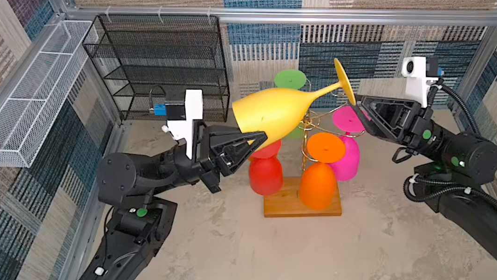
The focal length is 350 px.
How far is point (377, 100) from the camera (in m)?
0.531
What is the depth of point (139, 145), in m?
1.144
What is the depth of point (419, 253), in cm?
91.2
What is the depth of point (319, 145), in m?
0.698
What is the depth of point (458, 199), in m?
0.559
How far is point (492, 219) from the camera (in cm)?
51.5
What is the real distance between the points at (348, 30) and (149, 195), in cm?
79.6
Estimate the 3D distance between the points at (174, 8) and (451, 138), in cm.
77.3
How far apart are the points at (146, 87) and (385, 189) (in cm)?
83.3
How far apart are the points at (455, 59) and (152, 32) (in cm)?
94.2
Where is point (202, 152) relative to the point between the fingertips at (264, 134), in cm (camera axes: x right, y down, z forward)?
-8.4, 2.6, -3.2
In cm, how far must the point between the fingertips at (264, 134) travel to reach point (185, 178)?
13.2
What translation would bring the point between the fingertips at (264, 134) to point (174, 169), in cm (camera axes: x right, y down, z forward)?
-12.8, 5.0, -0.6
